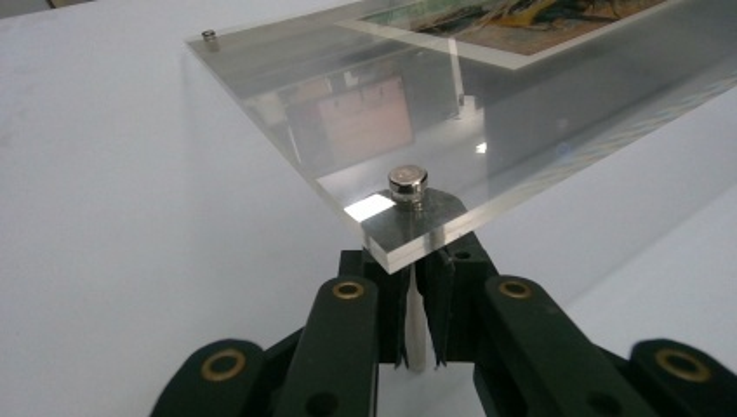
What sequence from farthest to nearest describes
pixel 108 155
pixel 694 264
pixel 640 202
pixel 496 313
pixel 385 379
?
1. pixel 108 155
2. pixel 640 202
3. pixel 694 264
4. pixel 385 379
5. pixel 496 313

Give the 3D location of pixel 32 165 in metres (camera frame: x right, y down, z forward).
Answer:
(-0.158, -0.020, 0.177)

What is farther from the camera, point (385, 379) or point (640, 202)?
point (640, 202)

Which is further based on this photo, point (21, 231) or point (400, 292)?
point (21, 231)

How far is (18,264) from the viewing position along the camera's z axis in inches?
5.57

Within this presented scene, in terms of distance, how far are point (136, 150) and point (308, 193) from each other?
3.64 inches

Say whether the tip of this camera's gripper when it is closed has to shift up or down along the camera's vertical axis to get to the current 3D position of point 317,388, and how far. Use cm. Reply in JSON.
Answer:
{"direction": "down", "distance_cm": 1.7}

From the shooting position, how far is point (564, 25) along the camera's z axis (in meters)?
0.157

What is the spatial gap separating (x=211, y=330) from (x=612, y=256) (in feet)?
0.485

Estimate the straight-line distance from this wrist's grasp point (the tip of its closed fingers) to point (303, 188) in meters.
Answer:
0.068

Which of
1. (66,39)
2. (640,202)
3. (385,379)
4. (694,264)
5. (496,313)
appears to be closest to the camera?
(496,313)

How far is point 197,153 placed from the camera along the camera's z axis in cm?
18.1

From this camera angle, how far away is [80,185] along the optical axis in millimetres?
169

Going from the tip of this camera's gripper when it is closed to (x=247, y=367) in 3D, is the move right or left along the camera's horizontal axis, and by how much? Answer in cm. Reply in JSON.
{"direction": "left", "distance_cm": 2.9}

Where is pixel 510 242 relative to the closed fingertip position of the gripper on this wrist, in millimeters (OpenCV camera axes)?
(45, 7, 34)

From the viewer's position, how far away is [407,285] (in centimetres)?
8.4

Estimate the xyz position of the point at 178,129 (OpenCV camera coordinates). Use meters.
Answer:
(-0.098, -0.041, 0.194)

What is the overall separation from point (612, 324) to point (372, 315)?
10.3 centimetres

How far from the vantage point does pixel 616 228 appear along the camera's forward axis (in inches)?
5.92

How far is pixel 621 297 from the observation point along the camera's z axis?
0.428ft

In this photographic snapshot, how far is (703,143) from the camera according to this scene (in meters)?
0.184

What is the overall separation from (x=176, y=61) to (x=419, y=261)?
0.740 ft

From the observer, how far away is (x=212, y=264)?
14.1 cm

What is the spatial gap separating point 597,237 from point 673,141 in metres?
0.084

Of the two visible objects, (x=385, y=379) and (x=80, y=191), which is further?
(x=80, y=191)

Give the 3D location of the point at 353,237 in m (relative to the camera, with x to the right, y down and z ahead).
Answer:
(-0.005, 0.012, 0.149)

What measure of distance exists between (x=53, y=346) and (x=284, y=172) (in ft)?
0.336
